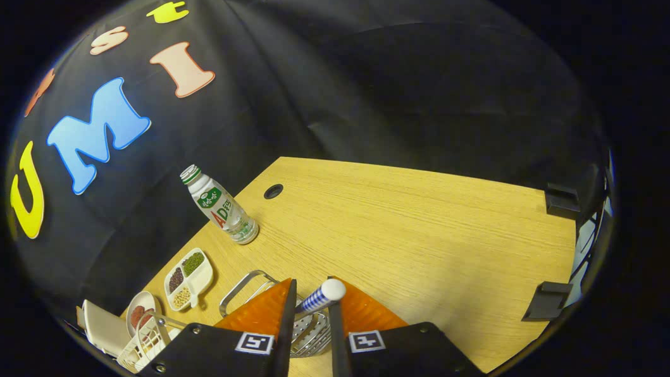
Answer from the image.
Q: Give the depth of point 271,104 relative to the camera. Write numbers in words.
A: Seventy-seven centimetres
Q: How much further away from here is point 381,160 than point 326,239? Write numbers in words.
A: Fifty centimetres
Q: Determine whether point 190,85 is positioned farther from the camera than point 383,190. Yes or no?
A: Yes
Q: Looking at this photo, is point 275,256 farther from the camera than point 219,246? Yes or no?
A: No
